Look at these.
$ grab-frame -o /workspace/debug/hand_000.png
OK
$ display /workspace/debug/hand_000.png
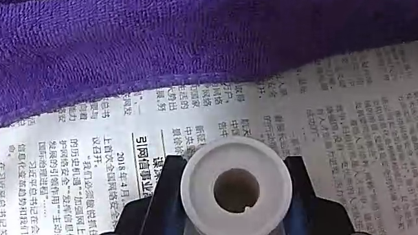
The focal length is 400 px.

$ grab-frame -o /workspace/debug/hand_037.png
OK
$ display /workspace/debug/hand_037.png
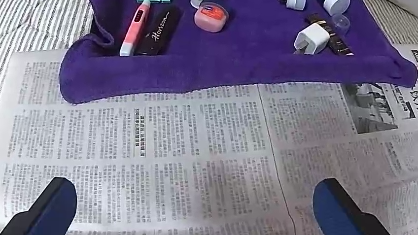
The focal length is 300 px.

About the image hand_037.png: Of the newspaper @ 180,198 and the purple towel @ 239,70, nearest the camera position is the newspaper.
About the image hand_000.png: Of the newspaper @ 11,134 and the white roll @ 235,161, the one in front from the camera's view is the white roll.
